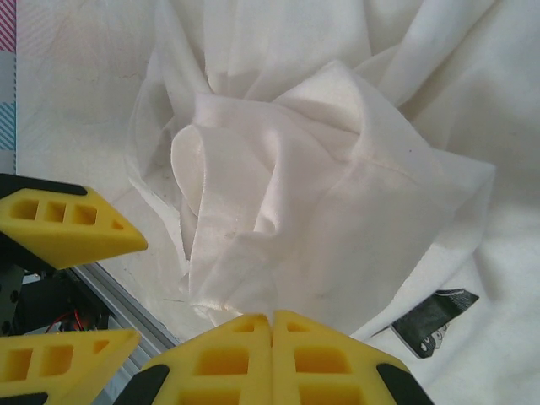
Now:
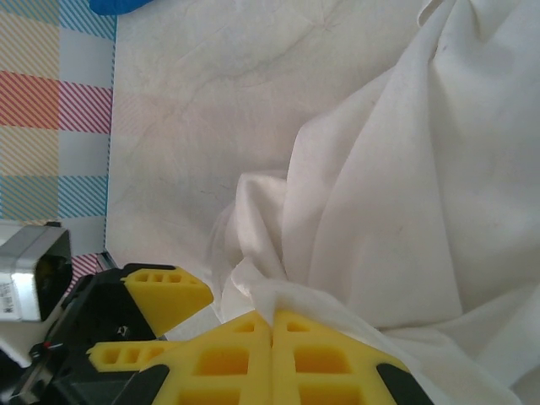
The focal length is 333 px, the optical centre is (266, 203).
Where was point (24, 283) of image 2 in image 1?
out of view
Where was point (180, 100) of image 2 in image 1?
out of view
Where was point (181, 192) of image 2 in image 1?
[102, 86]
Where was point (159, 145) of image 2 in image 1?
[74, 41]
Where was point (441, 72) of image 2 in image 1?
out of view
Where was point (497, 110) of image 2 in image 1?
out of view
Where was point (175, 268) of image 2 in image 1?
moved
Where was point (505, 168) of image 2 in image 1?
out of view
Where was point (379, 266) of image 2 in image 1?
[300, 17]
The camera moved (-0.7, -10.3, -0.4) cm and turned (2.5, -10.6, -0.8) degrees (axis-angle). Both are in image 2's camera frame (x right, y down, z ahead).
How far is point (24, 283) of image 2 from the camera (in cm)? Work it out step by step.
Match in image 1: out of view, so can't triangulate
Depth by eye ≈ 16.9 cm
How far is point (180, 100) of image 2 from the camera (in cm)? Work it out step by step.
Match in image 1: out of view, so can't triangulate
Depth by eye ≈ 39.2 cm
